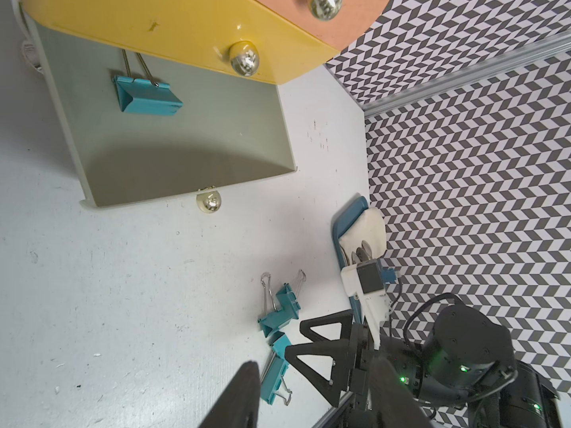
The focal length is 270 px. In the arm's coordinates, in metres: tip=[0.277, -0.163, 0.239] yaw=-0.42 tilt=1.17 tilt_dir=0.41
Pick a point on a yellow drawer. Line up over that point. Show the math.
Yellow drawer: pixel (161, 8)
Where the gripper would land: (64, 331)
Error right in the image: about -0.036 m (as if seen from straight overhead; perspective puts the point's pixel right of the landing spot)
Error up in the image: about 0.168 m
Image right, in the arm's axes = (cos(yaw), sin(yaw)) = (cos(-0.42), sin(-0.42)) = (0.913, -0.408)
Image up, in the arm's axes = (-sin(yaw), cos(yaw)) = (0.408, 0.913)
Move = error right * image right + error up * image up = -0.036 * (0.913, -0.408) + 0.168 * (0.408, 0.913) = (0.036, 0.168) m
New position = tip + move = (0.277, -0.163) + (0.036, 0.168) = (0.313, 0.005) m
Length of the move = sqrt(0.036^2 + 0.168^2) = 0.172 m
Lined up before the move (within 0.02 m)? 0.172 >= 0.02, so no
